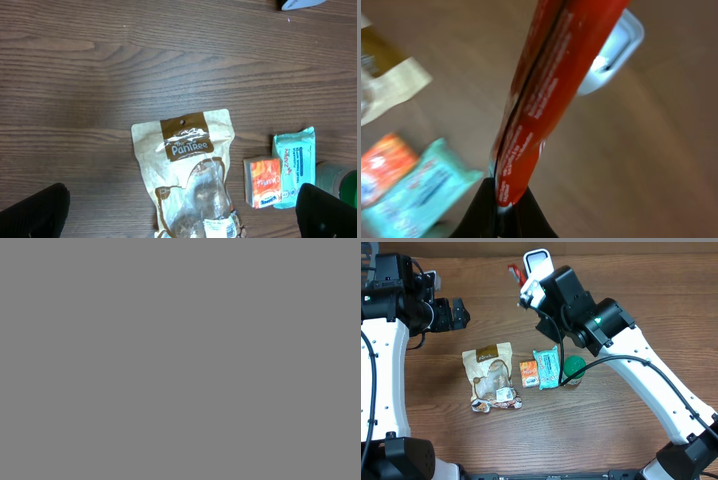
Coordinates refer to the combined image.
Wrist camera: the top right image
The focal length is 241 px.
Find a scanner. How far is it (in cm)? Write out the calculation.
Position in the image: (615, 49)
Edges: (593, 91), (636, 19)
Size in pixels = sqrt((636 - 593)^2 + (91 - 19)^2) = 84 px
Physical size ≈ 12.8 cm
Distance from the camera = focal length * physical size / size in pixels = 241 * 12.8 / 84 = 36.7 cm
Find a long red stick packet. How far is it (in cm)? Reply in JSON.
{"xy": [558, 68], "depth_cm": 5.9}
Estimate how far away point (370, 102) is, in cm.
30.1
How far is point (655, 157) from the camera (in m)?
0.443
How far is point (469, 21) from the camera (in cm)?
38.0
